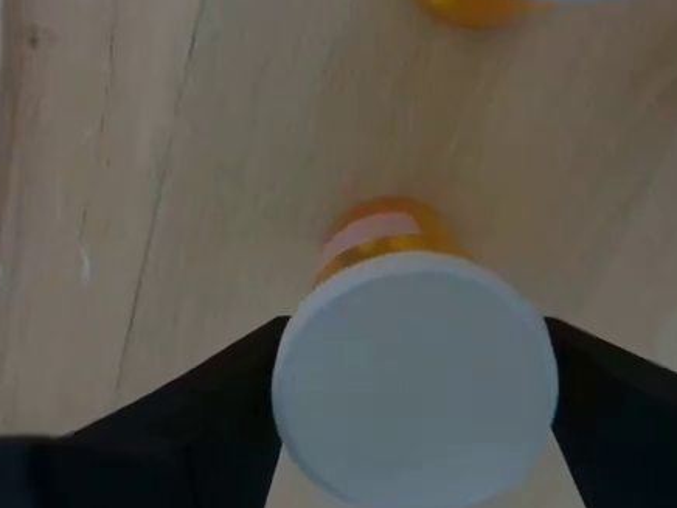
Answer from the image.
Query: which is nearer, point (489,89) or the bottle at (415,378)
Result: The bottle at (415,378)
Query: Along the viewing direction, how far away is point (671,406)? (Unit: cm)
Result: 6.3 centimeters
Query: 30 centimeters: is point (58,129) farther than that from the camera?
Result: No
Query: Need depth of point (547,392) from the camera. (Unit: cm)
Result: 7.6 centimeters
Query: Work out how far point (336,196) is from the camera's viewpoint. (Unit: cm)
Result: 13.8 centimeters
